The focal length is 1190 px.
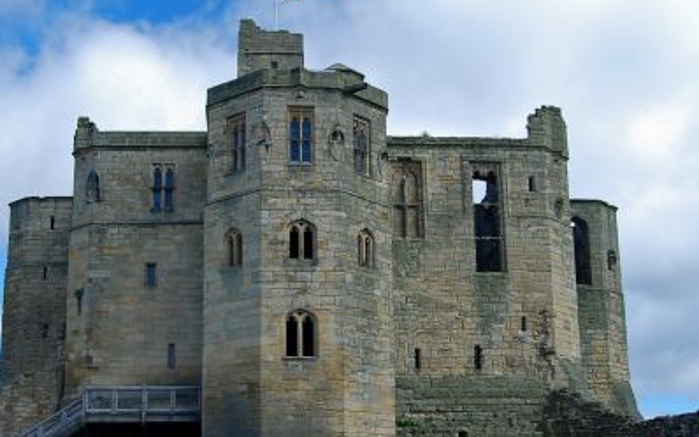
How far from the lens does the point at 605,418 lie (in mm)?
36370

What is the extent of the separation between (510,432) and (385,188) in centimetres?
879

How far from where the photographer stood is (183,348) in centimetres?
4015

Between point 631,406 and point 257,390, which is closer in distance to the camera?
point 257,390

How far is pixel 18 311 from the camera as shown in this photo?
46611 millimetres

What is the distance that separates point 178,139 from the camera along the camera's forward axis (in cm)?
4165

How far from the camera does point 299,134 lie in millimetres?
35994

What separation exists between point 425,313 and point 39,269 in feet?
54.5

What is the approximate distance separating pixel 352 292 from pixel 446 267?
20.5 ft

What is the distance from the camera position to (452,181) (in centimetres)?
4114

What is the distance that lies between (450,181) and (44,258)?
16901mm

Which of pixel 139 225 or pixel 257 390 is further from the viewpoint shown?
pixel 139 225

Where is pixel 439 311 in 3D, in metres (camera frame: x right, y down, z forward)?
(3.02, 3.11, 39.75)

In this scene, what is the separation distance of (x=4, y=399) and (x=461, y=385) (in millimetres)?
15688

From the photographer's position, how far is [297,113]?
36.2 m

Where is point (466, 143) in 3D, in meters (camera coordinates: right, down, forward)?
(4.06, -2.62, 41.60)

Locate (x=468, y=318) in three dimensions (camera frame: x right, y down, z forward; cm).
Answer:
(396, 335, 3981)

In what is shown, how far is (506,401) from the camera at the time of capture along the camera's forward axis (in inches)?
1524

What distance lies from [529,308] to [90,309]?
14.9 m

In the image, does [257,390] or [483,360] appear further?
[483,360]

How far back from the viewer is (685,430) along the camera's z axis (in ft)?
106
